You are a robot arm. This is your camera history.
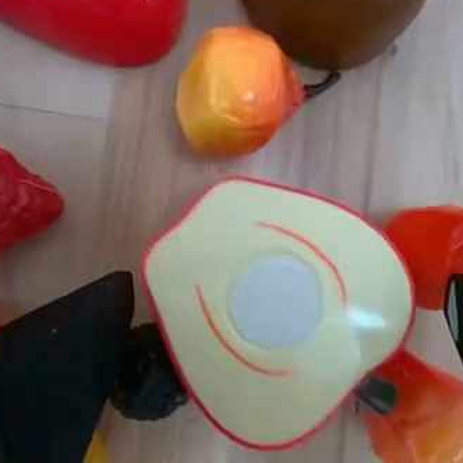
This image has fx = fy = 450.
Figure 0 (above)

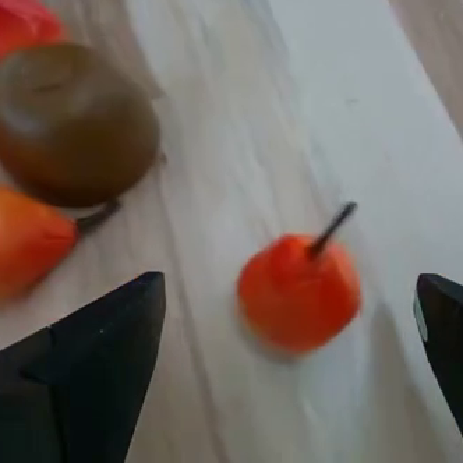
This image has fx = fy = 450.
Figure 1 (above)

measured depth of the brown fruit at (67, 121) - 12.2cm.
